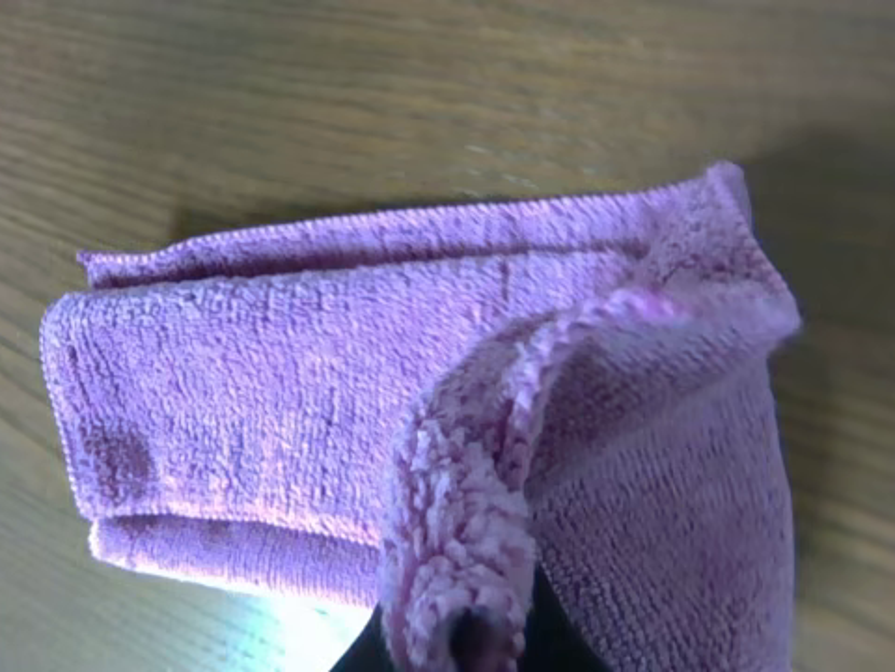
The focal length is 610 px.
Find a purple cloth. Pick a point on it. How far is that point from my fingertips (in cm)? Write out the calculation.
Where the fingertips would meet: pixel (457, 555), depth ≈ 9.5 cm
Purple cloth: pixel (392, 402), depth ≈ 17.1 cm
Ahead = object depth - fingertip depth = 17.1 - 9.5 = 7.6 cm
Right of the fingertips ≈ -1.8 cm
Down from the fingertips ≈ -1.5 cm
Distance = √(ahead² + right² + down²) = √(7.6² + (-1.8)² + (-1.5)²) = 8.0 cm
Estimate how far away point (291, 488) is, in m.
0.180
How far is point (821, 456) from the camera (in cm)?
14.1
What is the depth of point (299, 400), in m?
0.176
